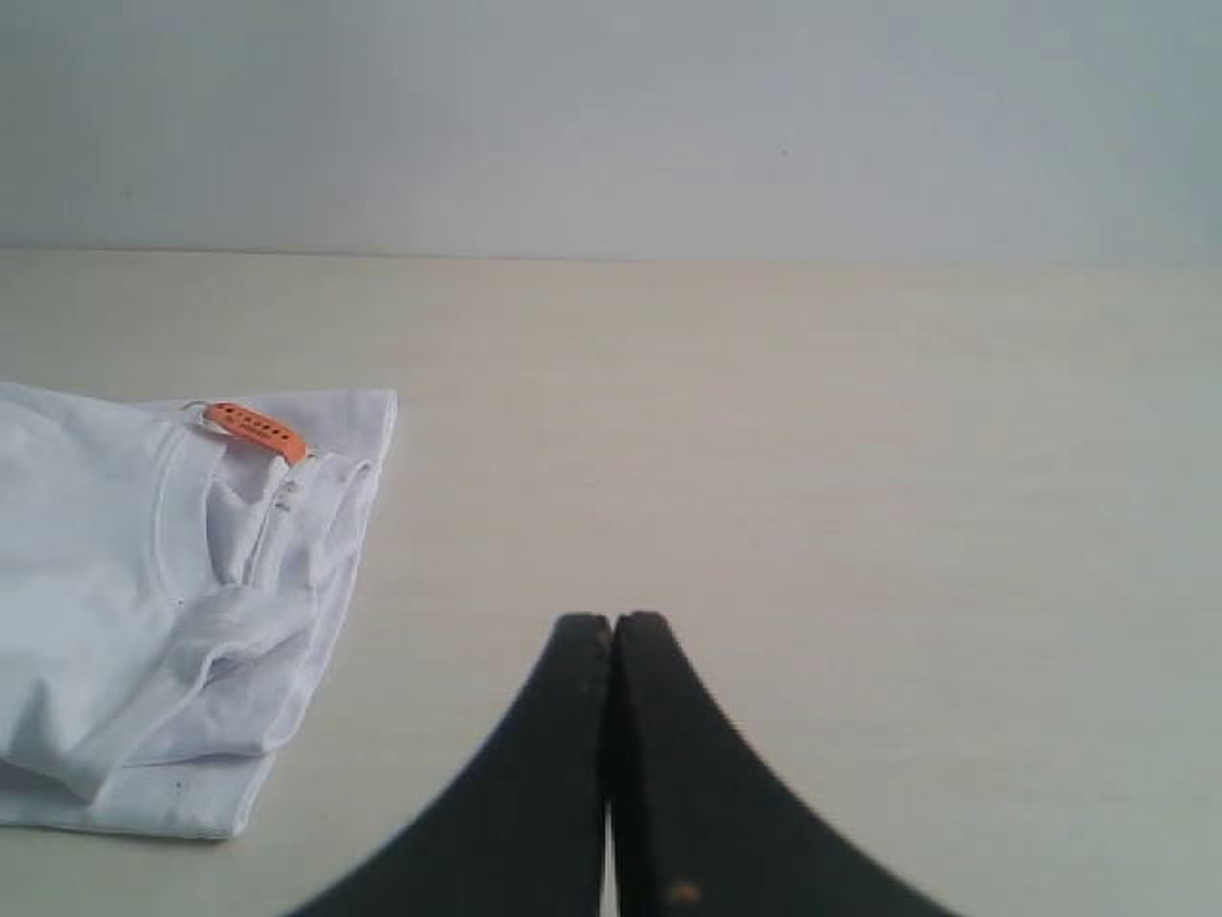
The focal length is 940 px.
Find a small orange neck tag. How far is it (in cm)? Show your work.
Position in the image: (249, 425)
Opposite edges: (209, 405), (306, 454)
Size in the image = sqrt((306 - 209)^2 + (454 - 405)^2) = 109 px
Physical size ≈ 5.0 cm
Distance = focal length * physical size / size in the image = 940 * 5.0 / 109 = 43.1 cm
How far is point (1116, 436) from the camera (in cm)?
48.7
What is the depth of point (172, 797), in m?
0.31
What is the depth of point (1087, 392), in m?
0.52
